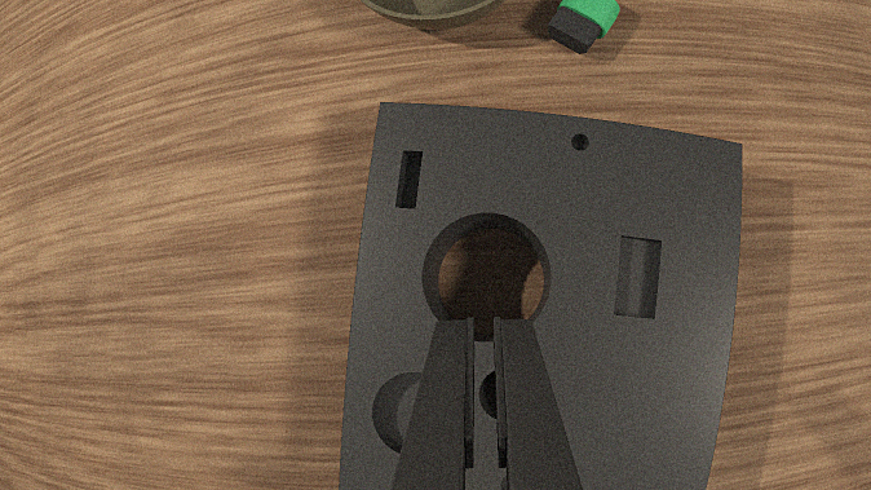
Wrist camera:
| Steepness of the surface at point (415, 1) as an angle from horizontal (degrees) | 0 |
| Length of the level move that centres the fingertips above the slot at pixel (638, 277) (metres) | 0.057 |
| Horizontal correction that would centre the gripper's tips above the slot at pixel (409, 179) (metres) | 0.065 |
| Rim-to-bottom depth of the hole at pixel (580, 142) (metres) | 0.006 |
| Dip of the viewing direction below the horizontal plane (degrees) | 79 |
